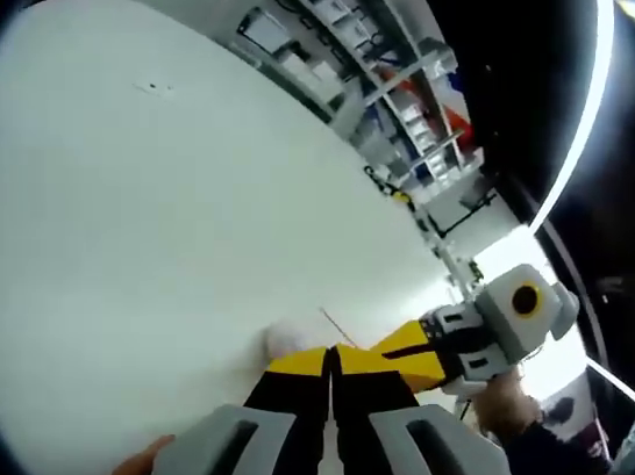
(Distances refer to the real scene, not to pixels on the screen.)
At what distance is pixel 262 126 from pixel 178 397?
498 millimetres

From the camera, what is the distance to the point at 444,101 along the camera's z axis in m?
3.153

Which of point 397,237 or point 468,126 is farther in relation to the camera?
point 468,126

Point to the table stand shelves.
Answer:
(396,123)

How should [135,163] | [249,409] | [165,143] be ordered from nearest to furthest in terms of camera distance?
[249,409]
[135,163]
[165,143]

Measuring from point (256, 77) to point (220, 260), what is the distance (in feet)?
2.580

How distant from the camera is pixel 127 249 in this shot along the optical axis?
14.3 centimetres

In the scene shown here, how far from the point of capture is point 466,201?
1.967 meters

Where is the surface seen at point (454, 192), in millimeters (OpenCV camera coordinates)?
(2951, -994, 4690)

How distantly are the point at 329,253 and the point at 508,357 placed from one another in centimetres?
28.6

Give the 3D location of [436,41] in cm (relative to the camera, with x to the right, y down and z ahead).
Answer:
(134.1, -229.6, 191.2)

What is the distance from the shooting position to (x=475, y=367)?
146 millimetres

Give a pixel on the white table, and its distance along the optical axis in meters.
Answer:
[128,216], 0.156 meters

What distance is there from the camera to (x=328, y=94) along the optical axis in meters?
2.168

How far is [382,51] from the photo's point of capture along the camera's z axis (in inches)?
85.65

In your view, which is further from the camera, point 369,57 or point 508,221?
point 508,221

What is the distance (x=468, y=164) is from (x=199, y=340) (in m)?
5.481

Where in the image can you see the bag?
(291, 335)

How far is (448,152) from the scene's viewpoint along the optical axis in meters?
3.870

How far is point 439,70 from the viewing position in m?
2.085
